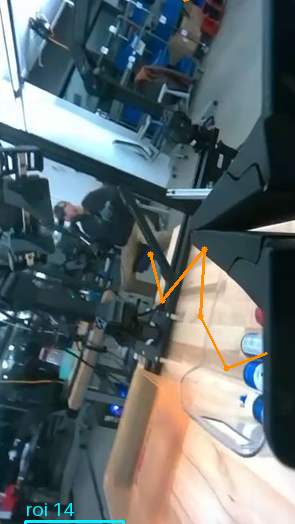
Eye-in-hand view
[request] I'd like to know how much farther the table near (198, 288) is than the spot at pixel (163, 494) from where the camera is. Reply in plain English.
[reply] Roughly 16.9 cm.
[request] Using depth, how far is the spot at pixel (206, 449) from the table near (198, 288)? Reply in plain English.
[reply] They're about 32.0 cm apart.
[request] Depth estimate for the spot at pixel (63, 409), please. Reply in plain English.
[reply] Looks like 450.5 cm.
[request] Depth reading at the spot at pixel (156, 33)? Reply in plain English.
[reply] About 467.0 cm.
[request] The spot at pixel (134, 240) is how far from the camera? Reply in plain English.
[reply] 265.1 cm, roughly.
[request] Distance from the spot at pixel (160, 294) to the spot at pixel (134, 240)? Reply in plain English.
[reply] Close to 175.9 cm.
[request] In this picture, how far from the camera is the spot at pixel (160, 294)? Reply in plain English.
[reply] That's 92.4 cm.
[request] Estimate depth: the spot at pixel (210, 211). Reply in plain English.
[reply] Close to 8.6 cm.
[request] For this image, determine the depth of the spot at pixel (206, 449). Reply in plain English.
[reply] Roughly 46.0 cm.
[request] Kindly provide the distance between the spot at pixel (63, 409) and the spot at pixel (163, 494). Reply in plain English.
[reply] Approximately 460.0 cm.
